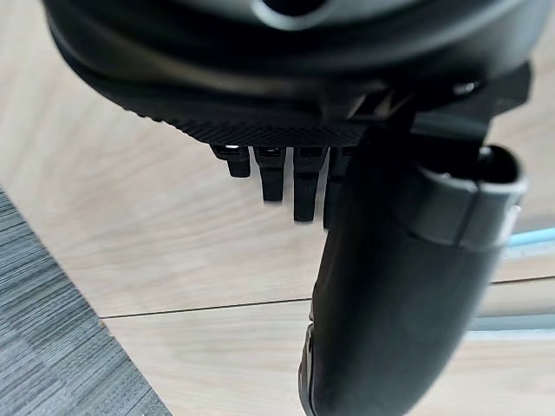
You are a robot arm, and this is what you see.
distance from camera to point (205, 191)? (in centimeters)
It's about 21.3 centimeters away.
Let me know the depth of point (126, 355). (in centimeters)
It's roughly 59.4 centimeters from the lens.
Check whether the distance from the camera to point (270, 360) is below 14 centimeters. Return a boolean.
false
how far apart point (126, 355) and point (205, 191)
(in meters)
Best guess: 0.592 meters.
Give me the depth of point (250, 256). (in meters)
The depth is 0.229 meters.
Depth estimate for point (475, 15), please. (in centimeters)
It's about 3.5 centimeters away.
